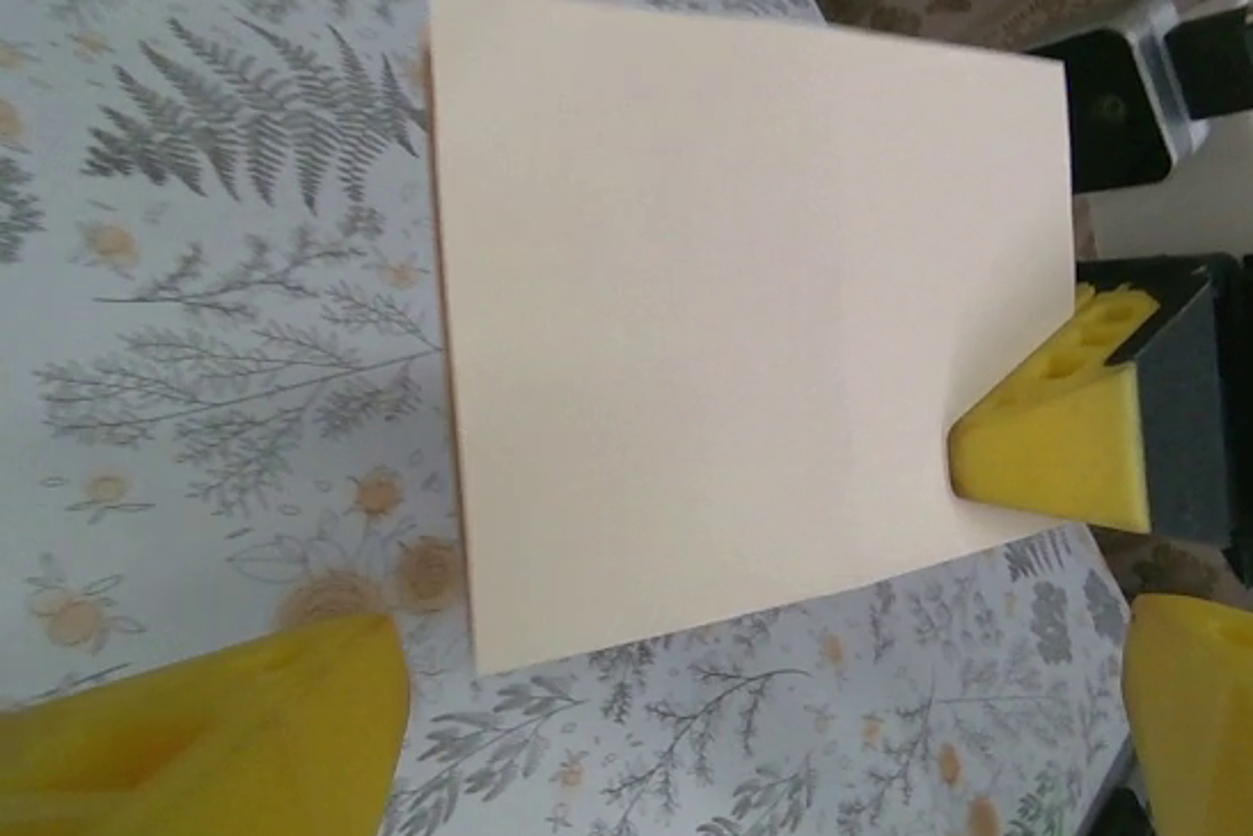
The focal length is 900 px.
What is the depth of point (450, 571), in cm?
35.9
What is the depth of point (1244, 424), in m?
0.21
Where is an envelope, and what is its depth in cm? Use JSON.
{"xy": [734, 298], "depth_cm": 14.8}
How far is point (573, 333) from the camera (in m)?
0.13
